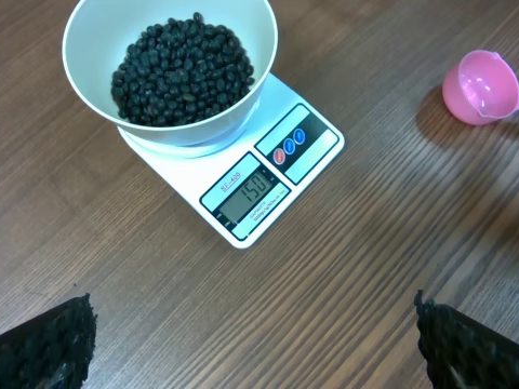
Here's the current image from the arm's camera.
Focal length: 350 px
I need to point straight at the scoop at (483, 95). How much left/right, how much up/down in metres? Tell me briefly. Answer: You'd go 0.224 meters right and 0.007 meters up.
Relative to the hand, does the bowl at (106, 25) fall on the left or right? Tell me briefly. Answer: Left, no doubt.
Say the depth of the bowl at (106, 25). [metres] Tell me briefly. Answer: It's 0.304 meters away.
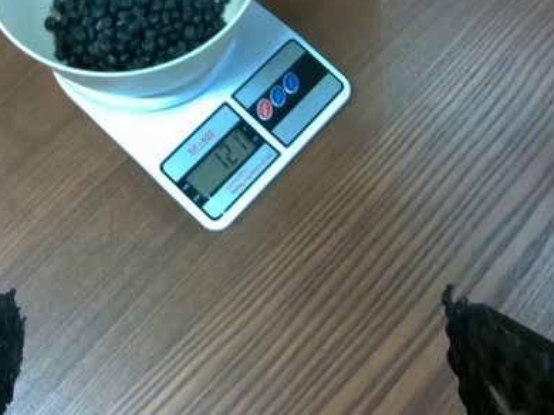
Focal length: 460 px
Relative to the hand, does the white scale at (213, 135) fall on the left or right? Tell me briefly. Answer: Left, no doubt.
Say the depth of the white scale at (213, 135). [metres] Tell me briefly. Answer: It's 0.326 meters away.
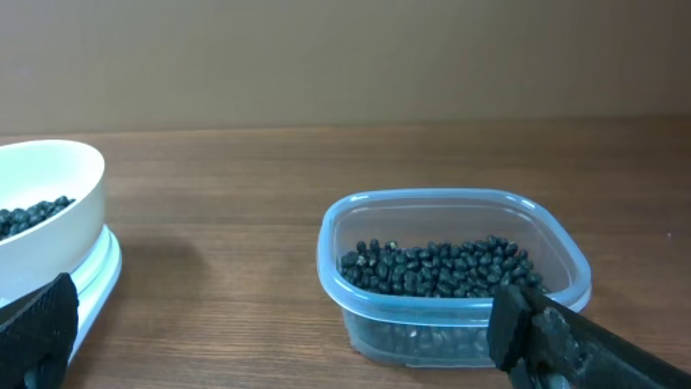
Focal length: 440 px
Relative to the hand, does the bowl at (14, 176) fall on the left or right? Tell me briefly. Answer: Left, no doubt.
Say the depth of the bowl at (14, 176). [metres] Tell me briefly. Answer: It's 0.395 meters away.
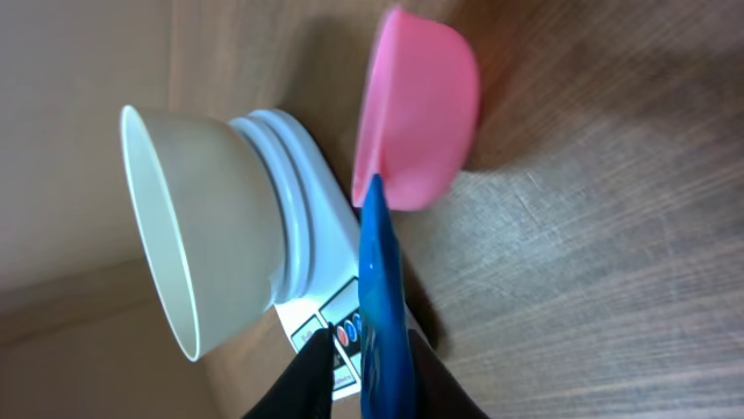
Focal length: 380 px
Relative to the hand, does the pink scoop at (420, 112) fall on the left or right? Tell me briefly. Answer: Right, no doubt.
Say the depth of the pink scoop at (420, 112). [metres] Tell me briefly. Answer: It's 0.129 meters away.
